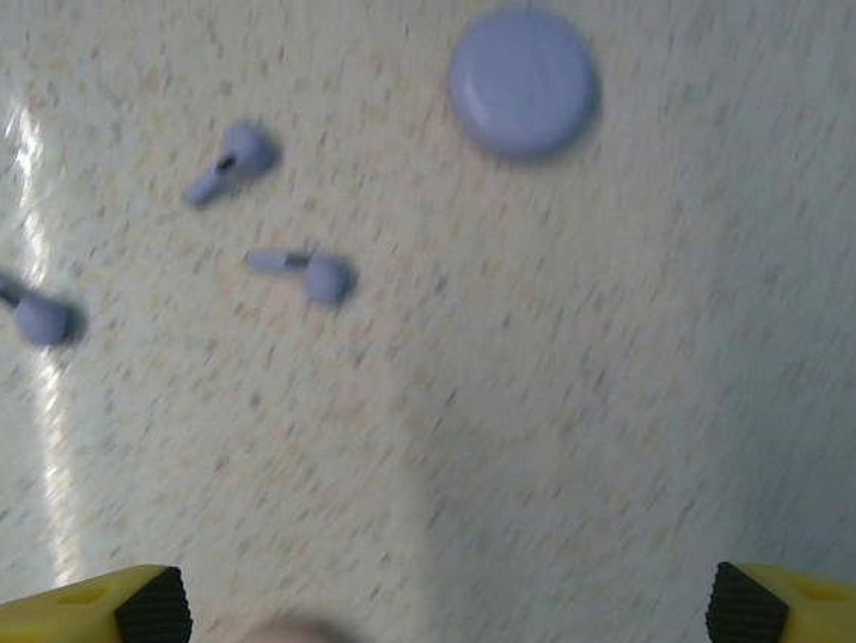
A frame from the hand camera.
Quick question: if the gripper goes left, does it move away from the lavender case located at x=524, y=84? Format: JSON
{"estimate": true}
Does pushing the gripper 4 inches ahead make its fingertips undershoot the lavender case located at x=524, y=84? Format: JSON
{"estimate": true}
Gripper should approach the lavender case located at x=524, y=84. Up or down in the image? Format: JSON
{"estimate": "up"}
